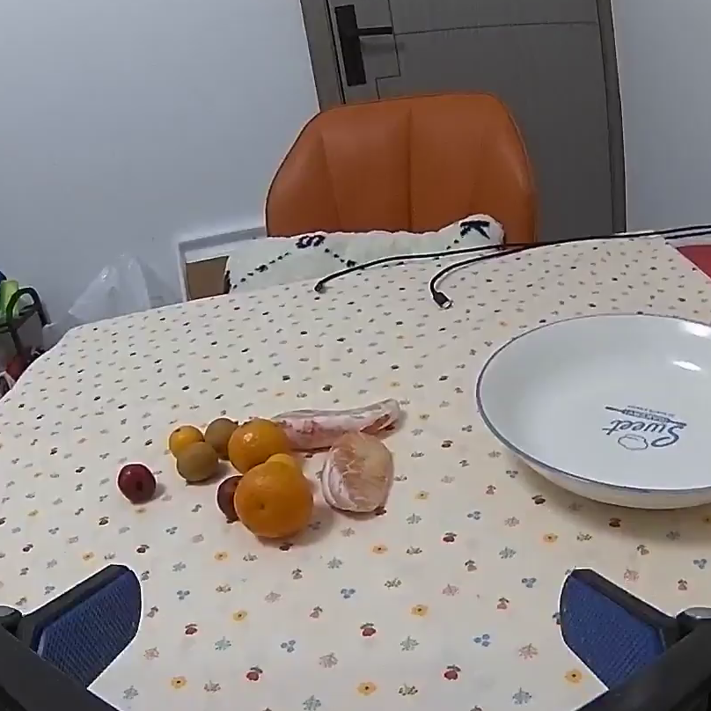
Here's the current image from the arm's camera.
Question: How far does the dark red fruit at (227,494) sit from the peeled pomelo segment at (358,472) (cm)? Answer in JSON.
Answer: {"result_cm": 7.7}

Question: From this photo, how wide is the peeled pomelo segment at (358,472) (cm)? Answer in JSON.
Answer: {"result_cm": 4.1}

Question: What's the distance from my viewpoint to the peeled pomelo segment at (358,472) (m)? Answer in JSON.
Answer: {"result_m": 0.375}

